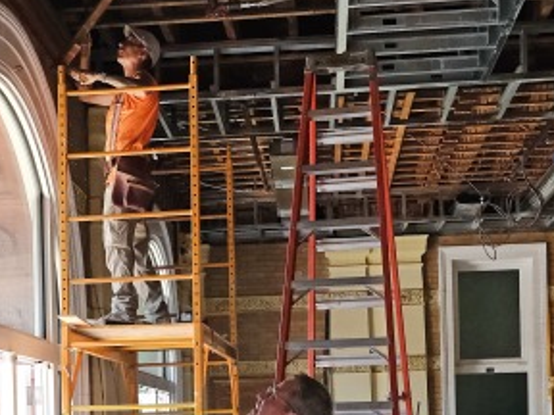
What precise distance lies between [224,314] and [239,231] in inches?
55.0

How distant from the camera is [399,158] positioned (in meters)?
13.0

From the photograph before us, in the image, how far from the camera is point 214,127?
10.8m

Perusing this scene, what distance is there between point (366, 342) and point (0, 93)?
2.63 meters

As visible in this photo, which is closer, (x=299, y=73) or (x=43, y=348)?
(x=43, y=348)

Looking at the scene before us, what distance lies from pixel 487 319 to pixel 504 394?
99 centimetres

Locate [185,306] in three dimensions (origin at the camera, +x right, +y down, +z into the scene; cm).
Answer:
(-117, 127, 1529)

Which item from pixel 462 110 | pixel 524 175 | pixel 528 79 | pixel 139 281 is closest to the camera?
pixel 139 281

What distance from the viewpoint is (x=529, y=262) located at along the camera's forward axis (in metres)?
15.7

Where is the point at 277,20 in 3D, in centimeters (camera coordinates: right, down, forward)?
(0, -135, 875)

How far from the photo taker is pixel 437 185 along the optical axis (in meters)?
14.8

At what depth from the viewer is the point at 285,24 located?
877cm

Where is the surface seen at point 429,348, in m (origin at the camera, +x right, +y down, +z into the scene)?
(1.96, 1.82, 15.49)

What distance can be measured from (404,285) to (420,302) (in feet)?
1.03

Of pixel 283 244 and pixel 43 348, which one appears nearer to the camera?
pixel 43 348

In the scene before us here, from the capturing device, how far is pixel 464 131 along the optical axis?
1185cm

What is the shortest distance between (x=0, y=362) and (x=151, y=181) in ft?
4.82

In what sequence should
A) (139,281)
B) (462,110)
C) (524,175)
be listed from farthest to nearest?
(524,175), (462,110), (139,281)

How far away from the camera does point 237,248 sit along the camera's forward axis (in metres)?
16.2

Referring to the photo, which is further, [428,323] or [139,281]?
[428,323]

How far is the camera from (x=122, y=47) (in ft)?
24.6

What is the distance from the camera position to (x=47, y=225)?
25.1ft

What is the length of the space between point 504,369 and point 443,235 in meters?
1.90
